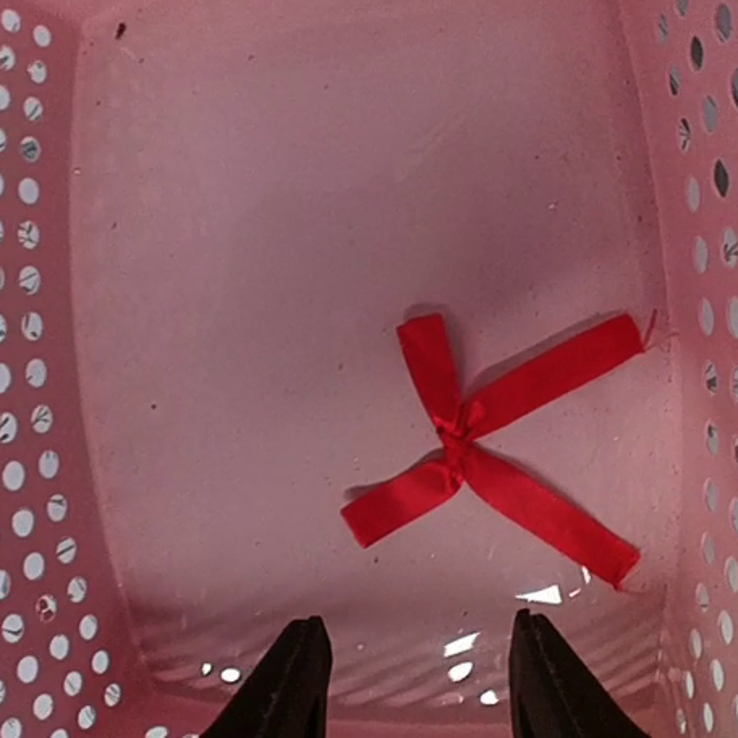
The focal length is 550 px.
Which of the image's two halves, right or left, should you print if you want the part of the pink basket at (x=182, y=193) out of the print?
right
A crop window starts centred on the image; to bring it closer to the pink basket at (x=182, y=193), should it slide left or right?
left
